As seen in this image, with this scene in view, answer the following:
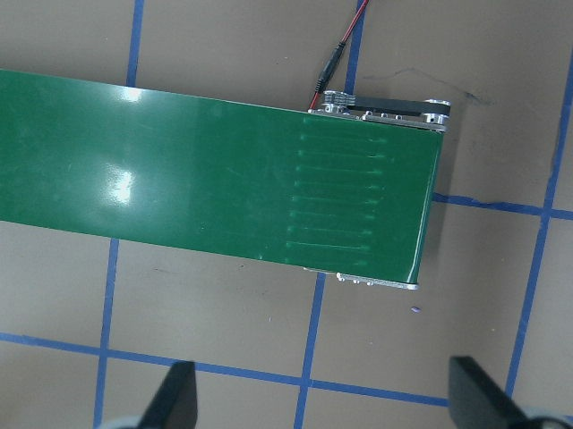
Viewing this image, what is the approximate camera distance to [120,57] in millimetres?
458

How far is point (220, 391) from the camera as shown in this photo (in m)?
0.495

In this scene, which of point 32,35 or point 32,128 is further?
point 32,35

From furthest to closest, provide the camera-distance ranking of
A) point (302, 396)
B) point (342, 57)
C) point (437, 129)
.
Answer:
point (302, 396)
point (342, 57)
point (437, 129)

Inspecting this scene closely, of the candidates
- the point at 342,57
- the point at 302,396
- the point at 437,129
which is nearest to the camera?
the point at 437,129

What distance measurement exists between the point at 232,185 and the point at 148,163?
0.277ft

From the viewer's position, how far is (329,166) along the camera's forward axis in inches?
15.50

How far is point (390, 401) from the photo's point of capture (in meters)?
0.490

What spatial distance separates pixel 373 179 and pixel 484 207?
156 mm

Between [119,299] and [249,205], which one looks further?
[119,299]

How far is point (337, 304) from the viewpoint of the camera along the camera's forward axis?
1.572 feet

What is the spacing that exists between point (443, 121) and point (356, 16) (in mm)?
155

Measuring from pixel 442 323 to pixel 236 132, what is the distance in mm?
316

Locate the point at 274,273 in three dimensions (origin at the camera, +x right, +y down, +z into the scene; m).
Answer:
(-0.018, 0.069, 0.478)

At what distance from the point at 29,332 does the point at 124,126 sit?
0.962 ft

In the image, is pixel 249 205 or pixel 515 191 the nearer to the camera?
pixel 249 205

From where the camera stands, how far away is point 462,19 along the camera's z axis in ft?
1.450

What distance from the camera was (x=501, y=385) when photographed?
1.585 ft

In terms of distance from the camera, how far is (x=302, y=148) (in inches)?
15.48

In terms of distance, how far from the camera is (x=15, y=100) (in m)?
0.399

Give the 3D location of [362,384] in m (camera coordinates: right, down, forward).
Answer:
(0.085, 0.202, 0.489)

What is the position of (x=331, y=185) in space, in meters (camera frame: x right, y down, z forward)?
(0.040, -0.027, 0.395)

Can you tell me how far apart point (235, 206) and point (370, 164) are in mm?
135
